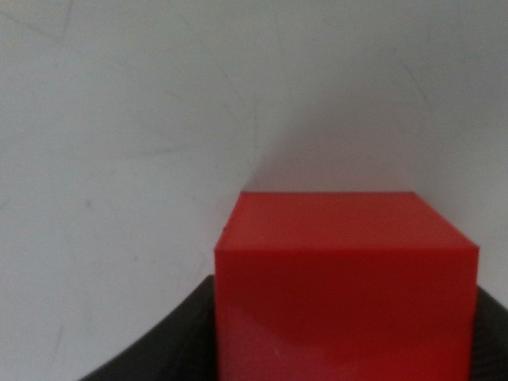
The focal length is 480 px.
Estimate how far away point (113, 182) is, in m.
0.131
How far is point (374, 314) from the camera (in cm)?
9.3
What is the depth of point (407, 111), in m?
0.132
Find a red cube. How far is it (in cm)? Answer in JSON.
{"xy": [345, 266], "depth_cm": 9.0}
